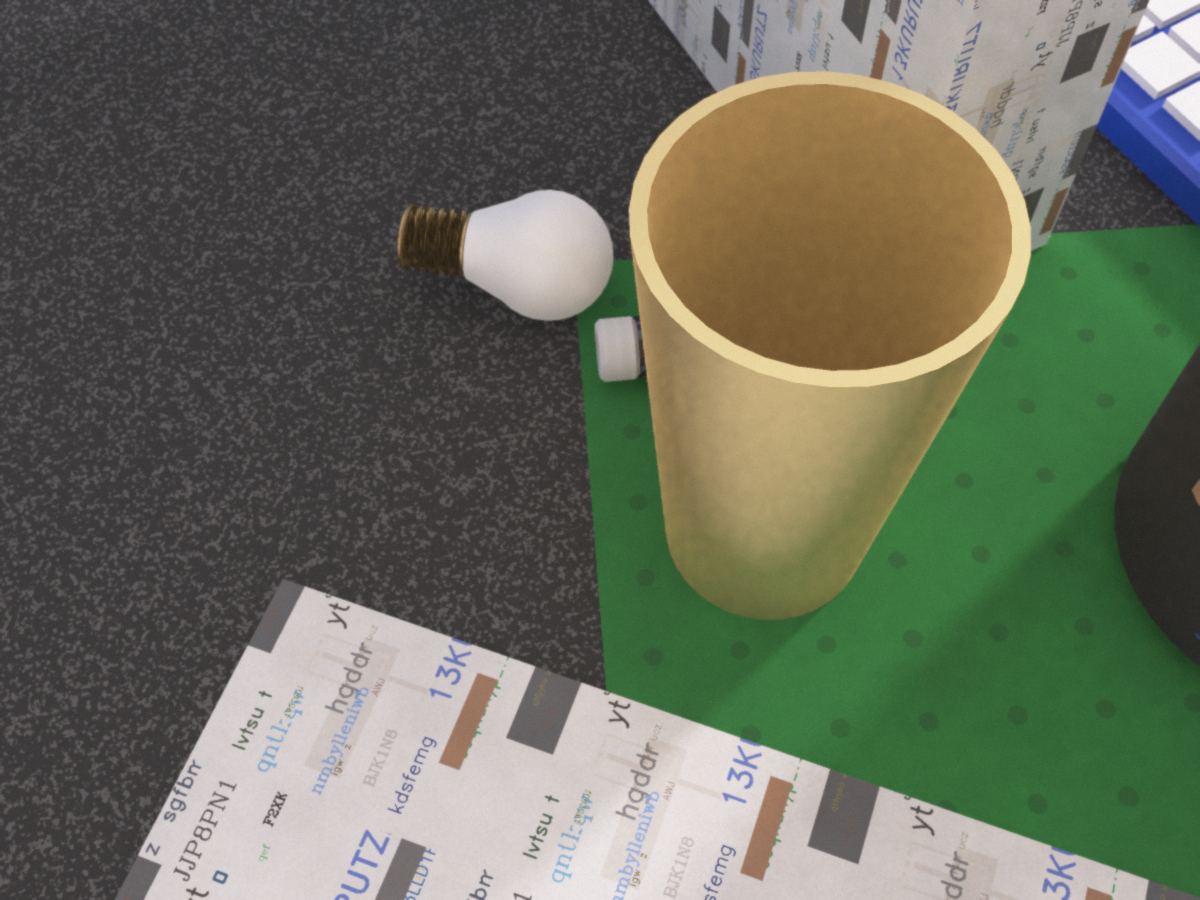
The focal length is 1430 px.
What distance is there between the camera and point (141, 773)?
308 millimetres

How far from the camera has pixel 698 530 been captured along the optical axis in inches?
11.60

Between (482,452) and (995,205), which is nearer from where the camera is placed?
(995,205)

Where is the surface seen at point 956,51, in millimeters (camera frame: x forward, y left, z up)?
(288, -72, 80)

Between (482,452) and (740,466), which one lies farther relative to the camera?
(482,452)

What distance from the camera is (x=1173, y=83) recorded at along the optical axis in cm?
38.3

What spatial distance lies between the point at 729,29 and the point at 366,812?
0.722ft

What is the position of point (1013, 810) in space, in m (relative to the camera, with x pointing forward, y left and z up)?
(0.303, -0.087, -0.076)

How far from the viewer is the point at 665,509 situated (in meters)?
0.313

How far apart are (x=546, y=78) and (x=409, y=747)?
0.651ft

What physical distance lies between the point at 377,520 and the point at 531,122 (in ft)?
0.424

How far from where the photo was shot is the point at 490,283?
351 millimetres

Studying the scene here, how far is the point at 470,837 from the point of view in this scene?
30.1cm

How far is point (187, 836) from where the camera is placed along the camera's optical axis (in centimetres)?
30.1

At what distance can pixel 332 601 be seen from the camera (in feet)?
1.075

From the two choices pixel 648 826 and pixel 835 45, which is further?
pixel 835 45

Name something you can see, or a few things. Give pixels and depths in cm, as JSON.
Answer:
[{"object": "cup", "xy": [813, 278], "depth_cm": 29.3}]

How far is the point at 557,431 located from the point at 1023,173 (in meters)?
0.127
